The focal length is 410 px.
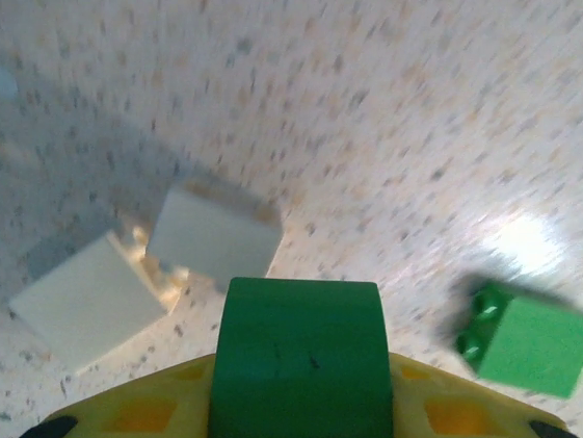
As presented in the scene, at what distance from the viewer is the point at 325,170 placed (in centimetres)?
13.3

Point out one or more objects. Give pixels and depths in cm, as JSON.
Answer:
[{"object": "light green lego", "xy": [533, 339], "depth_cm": 13.5}, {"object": "dark green lego", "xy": [299, 343], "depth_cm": 7.7}]

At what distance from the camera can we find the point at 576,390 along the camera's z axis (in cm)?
15.6

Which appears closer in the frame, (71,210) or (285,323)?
(285,323)

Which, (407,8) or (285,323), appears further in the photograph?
(407,8)

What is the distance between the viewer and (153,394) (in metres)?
0.070

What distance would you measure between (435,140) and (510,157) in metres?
0.027

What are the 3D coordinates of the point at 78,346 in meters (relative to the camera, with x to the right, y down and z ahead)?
(-0.066, 0.040, 0.125)

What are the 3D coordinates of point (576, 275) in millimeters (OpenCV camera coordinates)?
(105, 21, 146)

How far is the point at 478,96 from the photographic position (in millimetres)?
130

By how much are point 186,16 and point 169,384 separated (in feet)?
0.334

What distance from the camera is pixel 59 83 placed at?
12.2cm

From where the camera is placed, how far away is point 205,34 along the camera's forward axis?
12.2 centimetres

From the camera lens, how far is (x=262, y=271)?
0.349ft

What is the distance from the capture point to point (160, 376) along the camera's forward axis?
7.7 cm

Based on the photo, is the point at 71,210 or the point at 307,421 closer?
the point at 307,421

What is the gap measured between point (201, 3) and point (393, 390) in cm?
11.5
